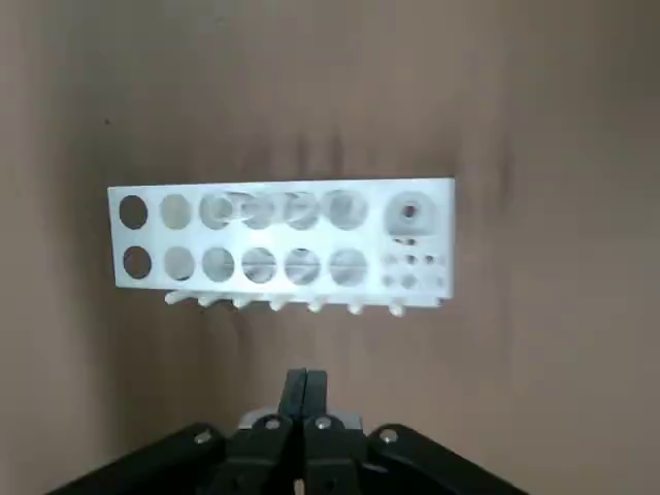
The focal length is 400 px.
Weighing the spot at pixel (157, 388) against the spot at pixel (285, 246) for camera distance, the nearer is the spot at pixel (285, 246).
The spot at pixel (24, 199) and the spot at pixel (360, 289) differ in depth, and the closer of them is the spot at pixel (360, 289).
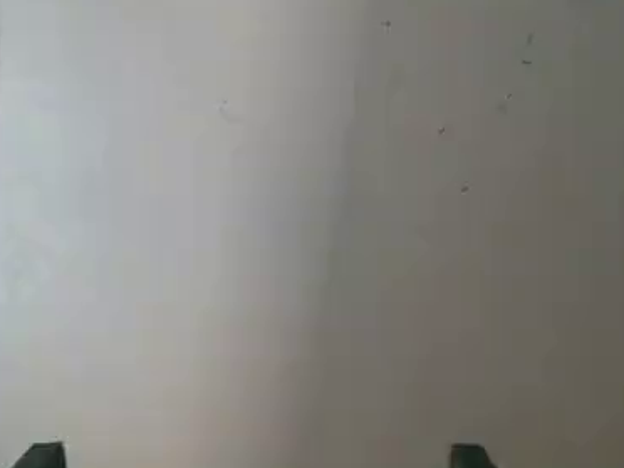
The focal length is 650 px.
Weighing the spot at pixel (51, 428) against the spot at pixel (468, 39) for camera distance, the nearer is the spot at pixel (468, 39).
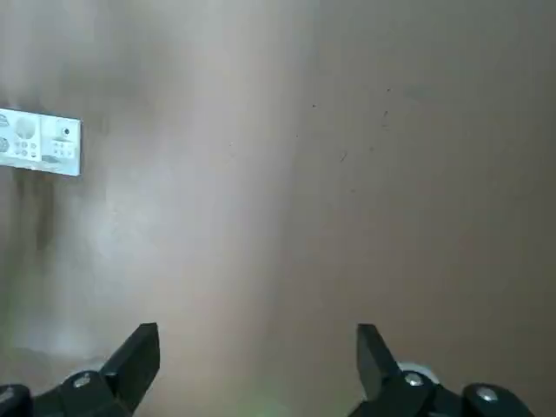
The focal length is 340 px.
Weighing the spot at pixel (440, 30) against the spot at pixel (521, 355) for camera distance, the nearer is the spot at pixel (440, 30).
